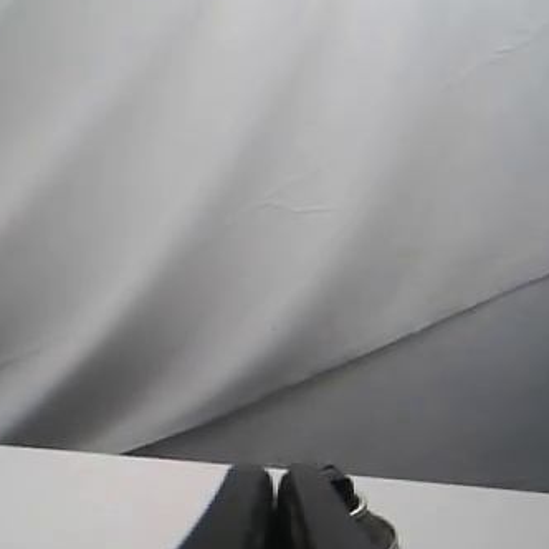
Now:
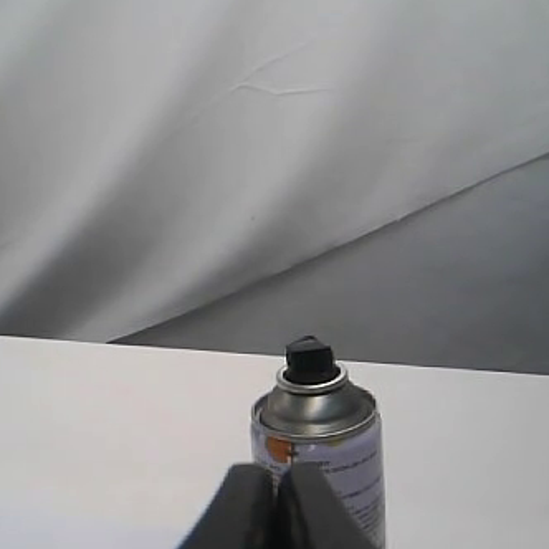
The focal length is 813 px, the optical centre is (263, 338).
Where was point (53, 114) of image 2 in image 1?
[82, 230]
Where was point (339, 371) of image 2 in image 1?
[359, 501]
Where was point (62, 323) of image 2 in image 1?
[80, 434]
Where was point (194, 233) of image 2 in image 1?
[214, 344]
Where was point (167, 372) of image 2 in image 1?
[185, 485]
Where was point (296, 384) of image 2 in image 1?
hidden
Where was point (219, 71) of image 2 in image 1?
[241, 191]
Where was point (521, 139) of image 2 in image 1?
[535, 256]
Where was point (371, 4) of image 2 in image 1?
[386, 130]
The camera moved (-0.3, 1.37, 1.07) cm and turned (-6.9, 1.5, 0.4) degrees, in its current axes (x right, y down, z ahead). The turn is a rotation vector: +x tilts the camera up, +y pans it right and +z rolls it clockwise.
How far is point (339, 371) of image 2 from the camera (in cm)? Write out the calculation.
Match in image 1: (359, 501)
Lens distortion: small
Corrected for the turn = (359, 501) rotated by (6.9, -1.5, -0.4) degrees = (337, 400)
Shift in y = 400 − 371 = 29 px
Pixels from centre = 400 − 338 = 62 px
Depth = (focal length × move down − pixels from centre × move ahead) ÷ shift = (813 × 1.37 − 62 × 1.07) ÷ 29 = (1113.81 − 66.34) ÷ 29 = 1047.47 ÷ 29 = 36.1 cm
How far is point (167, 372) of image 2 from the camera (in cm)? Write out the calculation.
Match in image 1: (185, 485)
Lens distortion: small
Corrected for the turn = (185, 485) rotated by (6.9, -1.5, -0.4) degrees = (165, 386)
Shift in y = 386 − 372 = 14 px
Pixels from centre = 386 − 338 = 48 px
Depth = (focal length × move down − pixels from centre × move ahead) ÷ shift = (813 × 1.37 − 48 × 1.07) ÷ 14 = (1113.81 − 51.36) ÷ 14 = 1062.45 ÷ 14 = 75.9 cm
